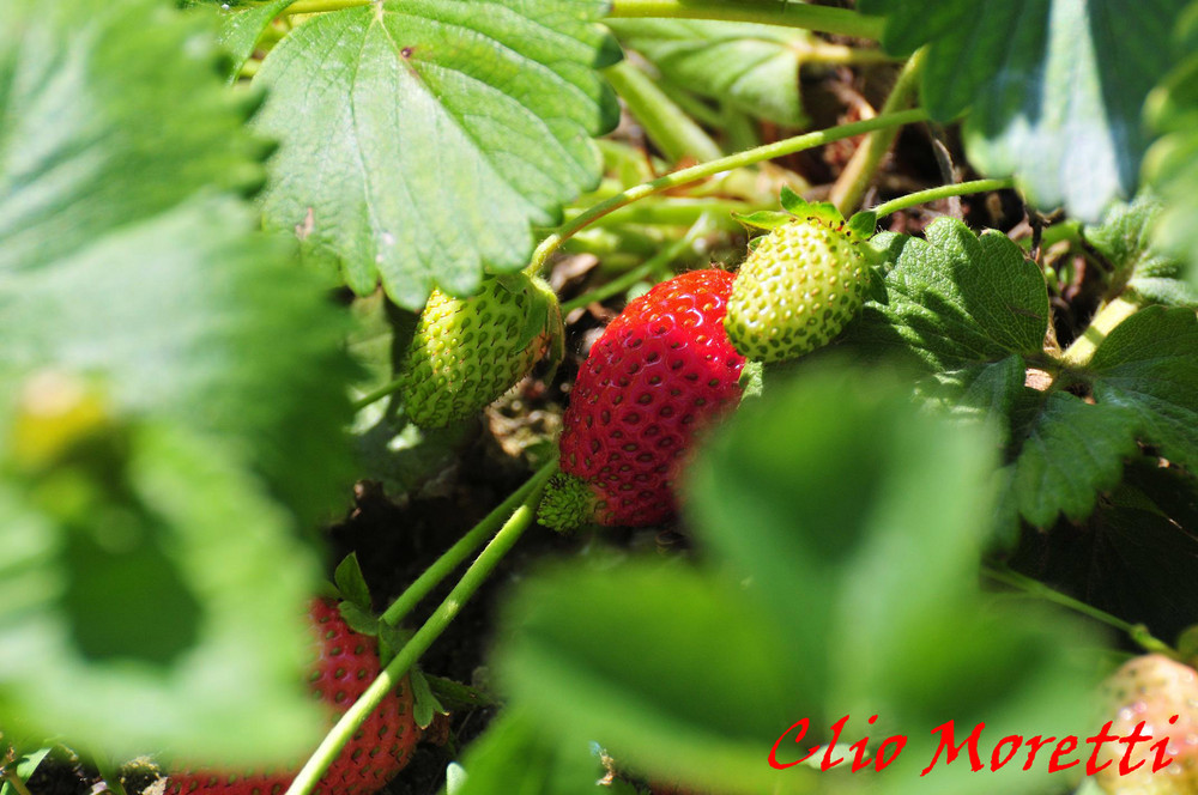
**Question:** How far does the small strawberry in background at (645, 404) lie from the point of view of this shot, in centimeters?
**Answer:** About 18.5cm from the camera.

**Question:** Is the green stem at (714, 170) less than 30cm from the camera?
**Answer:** yes

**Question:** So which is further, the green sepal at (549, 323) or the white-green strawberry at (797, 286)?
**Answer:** The green sepal is the more distant one.

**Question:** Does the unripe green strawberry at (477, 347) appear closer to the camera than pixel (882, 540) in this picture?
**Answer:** no

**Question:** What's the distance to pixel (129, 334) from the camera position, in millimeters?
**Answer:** The depth is 127mm.

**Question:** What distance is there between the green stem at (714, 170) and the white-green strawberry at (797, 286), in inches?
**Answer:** I'd say 1.1in.

